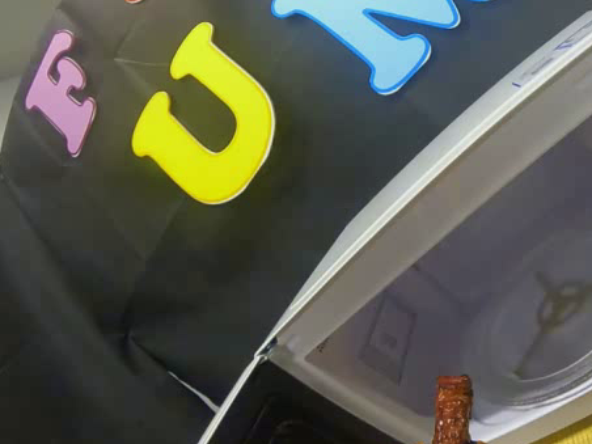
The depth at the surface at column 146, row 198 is 86.3 centimeters.
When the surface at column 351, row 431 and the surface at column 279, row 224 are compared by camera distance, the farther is the surface at column 279, row 224.
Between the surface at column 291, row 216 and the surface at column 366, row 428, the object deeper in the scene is the surface at column 291, row 216.
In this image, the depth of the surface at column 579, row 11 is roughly 40.7 centimeters.
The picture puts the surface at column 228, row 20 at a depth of 67.0 centimeters.
